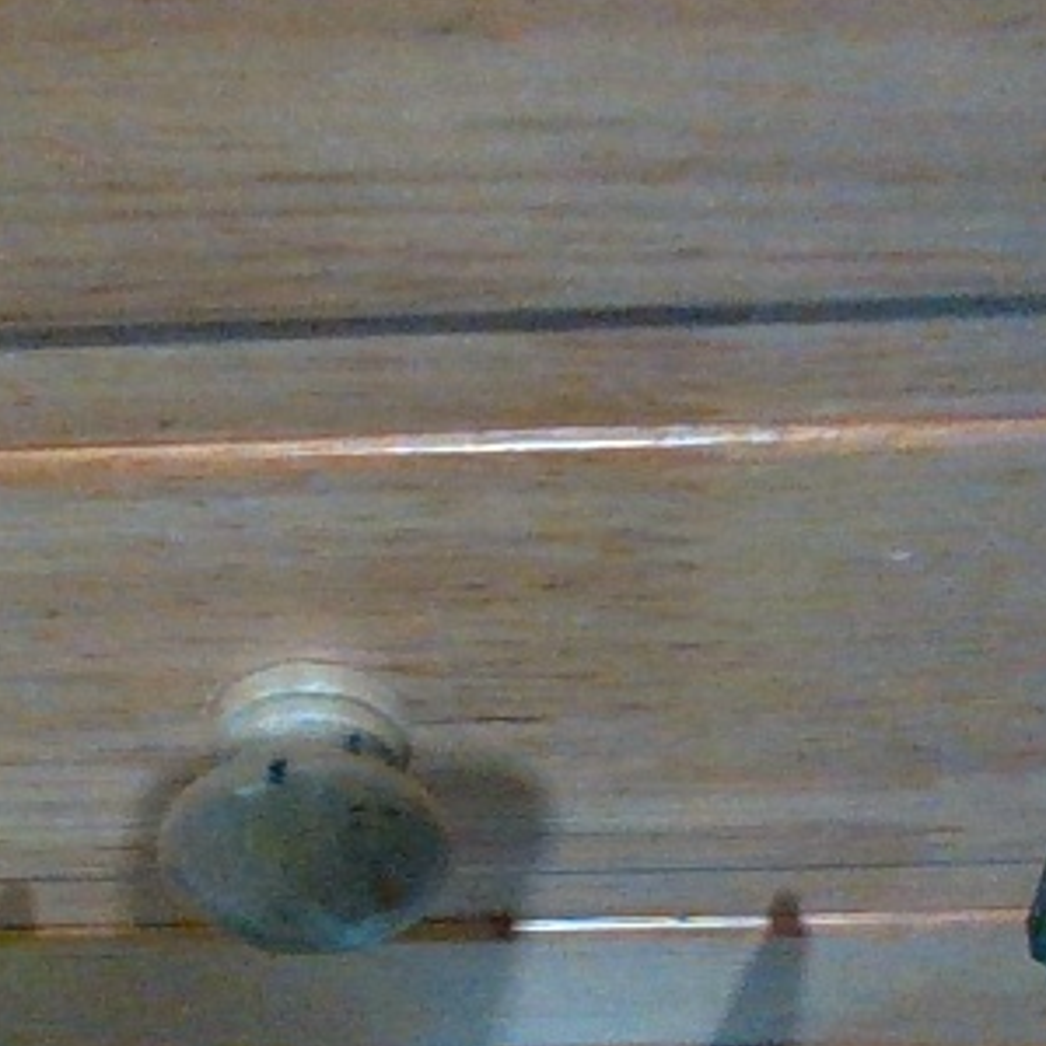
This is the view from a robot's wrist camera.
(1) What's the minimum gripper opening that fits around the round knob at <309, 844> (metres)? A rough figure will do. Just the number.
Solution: 0.02
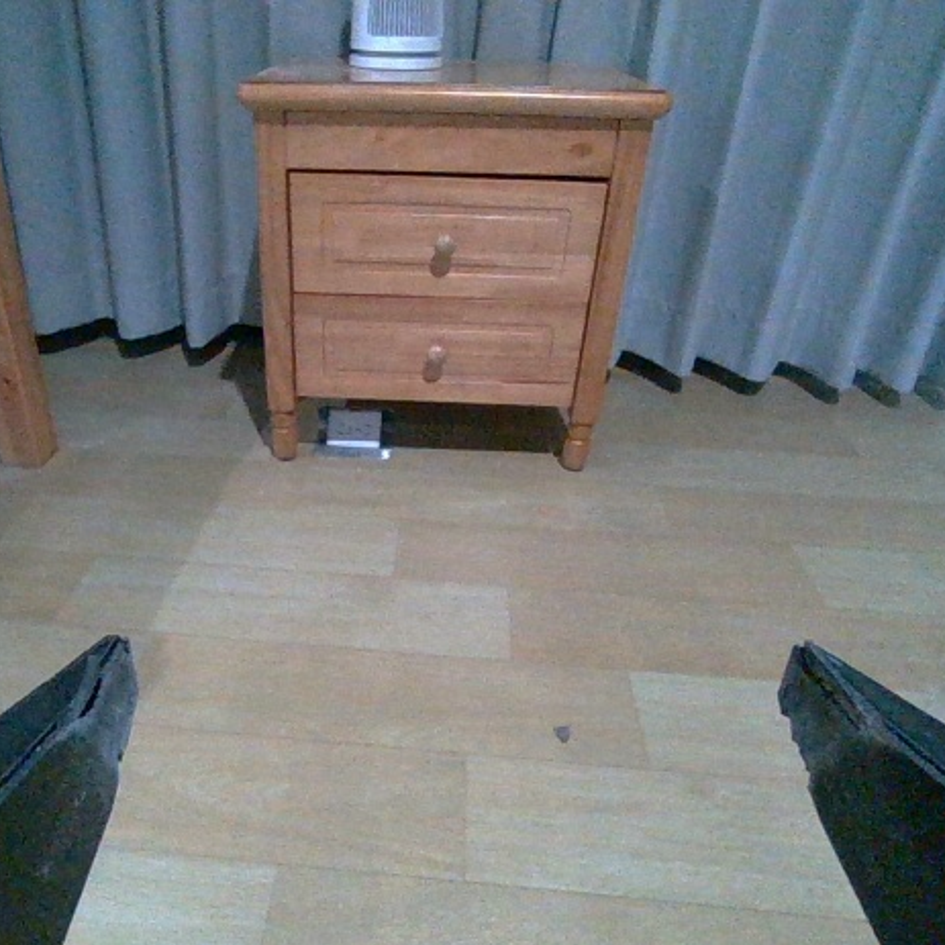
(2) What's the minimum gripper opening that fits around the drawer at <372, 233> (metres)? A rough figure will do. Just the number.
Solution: 0.14
